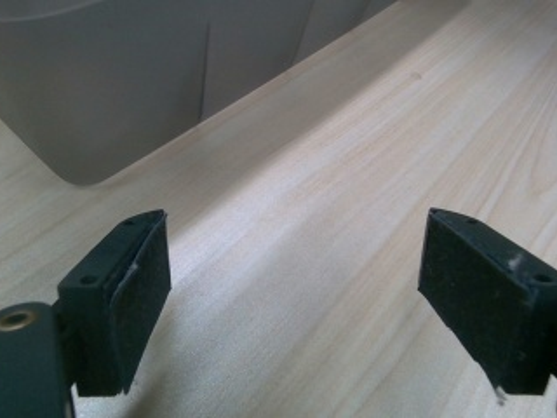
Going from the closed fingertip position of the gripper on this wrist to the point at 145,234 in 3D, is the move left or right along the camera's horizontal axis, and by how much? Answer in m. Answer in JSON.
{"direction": "left", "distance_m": 0.033}

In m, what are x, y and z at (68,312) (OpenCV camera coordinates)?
(-0.035, 0.017, 0.061)

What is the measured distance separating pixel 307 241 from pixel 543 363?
0.265 feet

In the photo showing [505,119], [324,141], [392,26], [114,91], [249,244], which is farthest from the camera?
[392,26]

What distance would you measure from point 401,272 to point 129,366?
104 millimetres

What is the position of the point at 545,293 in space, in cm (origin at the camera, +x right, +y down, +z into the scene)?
(4.6, 1.5, 6.8)

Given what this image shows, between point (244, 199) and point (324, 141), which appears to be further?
point (324, 141)

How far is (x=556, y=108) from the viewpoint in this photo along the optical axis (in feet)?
0.711

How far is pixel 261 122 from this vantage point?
0.166 m

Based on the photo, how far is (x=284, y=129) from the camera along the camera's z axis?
16.7 cm

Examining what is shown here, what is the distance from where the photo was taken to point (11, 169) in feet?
0.425

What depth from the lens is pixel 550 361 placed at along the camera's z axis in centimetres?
7.2

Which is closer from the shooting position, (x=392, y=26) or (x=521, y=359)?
(x=521, y=359)

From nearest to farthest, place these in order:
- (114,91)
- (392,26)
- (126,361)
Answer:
(126,361)
(114,91)
(392,26)

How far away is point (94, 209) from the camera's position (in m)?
0.129

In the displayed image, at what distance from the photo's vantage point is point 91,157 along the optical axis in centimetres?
12.0

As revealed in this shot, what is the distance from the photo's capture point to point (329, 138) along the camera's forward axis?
0.170 m

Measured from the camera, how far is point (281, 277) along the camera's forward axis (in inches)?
5.19

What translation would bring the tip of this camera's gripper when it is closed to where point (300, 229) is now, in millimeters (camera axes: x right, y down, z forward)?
(4, 0, 29)

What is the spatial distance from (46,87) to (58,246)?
0.054m

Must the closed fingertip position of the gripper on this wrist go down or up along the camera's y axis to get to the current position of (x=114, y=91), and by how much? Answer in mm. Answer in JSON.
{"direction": "up", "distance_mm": 41}

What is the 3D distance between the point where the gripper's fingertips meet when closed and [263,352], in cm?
3.9

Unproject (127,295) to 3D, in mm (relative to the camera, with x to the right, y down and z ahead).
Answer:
(-28, 16, 69)

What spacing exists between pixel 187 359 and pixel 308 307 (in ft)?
0.141

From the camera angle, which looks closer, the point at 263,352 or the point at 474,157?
the point at 263,352

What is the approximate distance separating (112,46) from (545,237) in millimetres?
180

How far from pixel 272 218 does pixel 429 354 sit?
0.071 meters
